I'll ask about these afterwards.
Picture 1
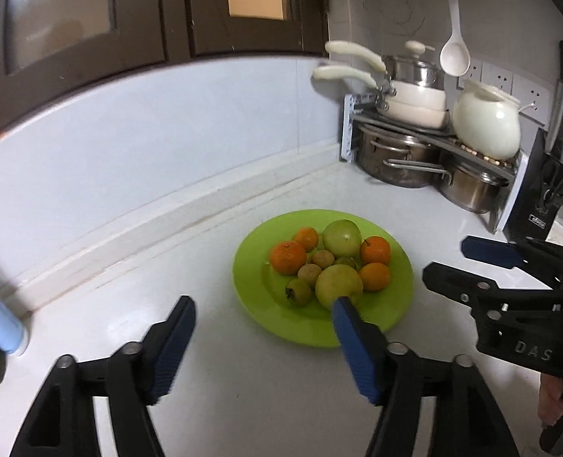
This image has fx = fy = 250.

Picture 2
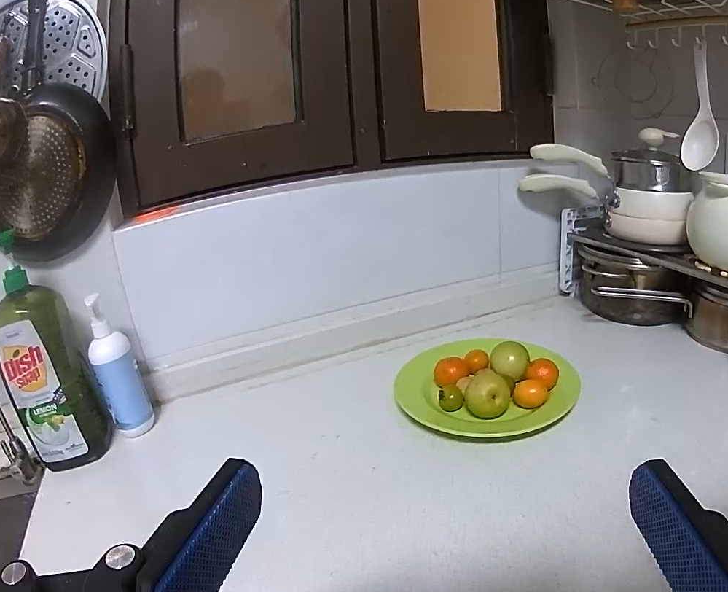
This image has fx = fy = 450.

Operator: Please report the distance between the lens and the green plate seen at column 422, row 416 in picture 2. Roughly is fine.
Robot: I'd estimate 46 centimetres.
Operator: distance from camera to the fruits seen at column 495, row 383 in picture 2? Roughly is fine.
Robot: It's about 45 centimetres away.
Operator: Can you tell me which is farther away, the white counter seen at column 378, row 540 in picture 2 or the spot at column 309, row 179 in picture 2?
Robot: The spot at column 309, row 179 in picture 2 is the farther one.
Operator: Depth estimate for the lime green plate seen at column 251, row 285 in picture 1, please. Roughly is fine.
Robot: Somewhere near 27 centimetres.
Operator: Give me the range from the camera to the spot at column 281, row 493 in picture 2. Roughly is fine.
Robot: It's about 40 centimetres away.
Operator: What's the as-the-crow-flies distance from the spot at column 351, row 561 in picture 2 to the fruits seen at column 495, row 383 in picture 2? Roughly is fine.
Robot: Somewhere around 24 centimetres.
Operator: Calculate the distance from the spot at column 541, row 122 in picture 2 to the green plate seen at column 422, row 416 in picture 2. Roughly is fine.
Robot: ~62 centimetres
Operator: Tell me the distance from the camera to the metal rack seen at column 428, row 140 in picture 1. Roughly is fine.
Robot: Looks like 39 centimetres.
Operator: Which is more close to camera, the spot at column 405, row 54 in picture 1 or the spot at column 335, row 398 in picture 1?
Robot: That would be the spot at column 335, row 398 in picture 1.
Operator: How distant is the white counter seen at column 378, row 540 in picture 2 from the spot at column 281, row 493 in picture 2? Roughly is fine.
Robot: My estimate is 12 centimetres.
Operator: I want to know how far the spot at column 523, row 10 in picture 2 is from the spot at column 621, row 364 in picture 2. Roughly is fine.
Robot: ~67 centimetres
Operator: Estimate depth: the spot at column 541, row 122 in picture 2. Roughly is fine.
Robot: Looks like 77 centimetres.
